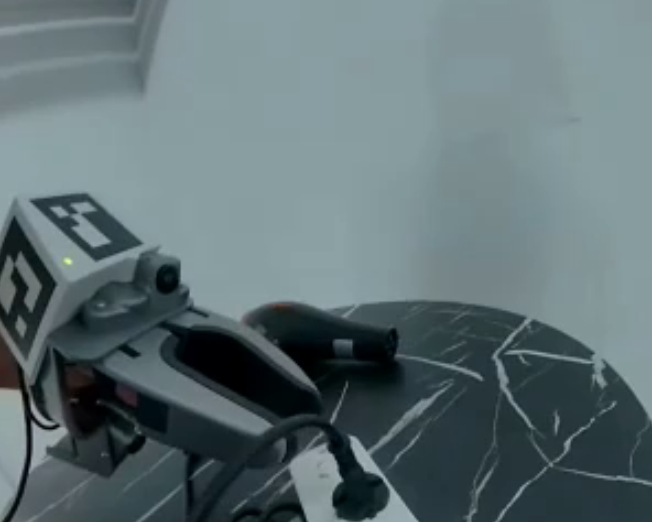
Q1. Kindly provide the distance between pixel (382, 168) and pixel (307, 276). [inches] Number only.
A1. 12.7

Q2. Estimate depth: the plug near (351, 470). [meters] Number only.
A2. 0.161

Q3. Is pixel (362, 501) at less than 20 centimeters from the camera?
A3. Yes.

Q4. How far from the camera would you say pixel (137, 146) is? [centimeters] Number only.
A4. 134.9

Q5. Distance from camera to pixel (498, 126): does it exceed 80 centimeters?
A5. No.

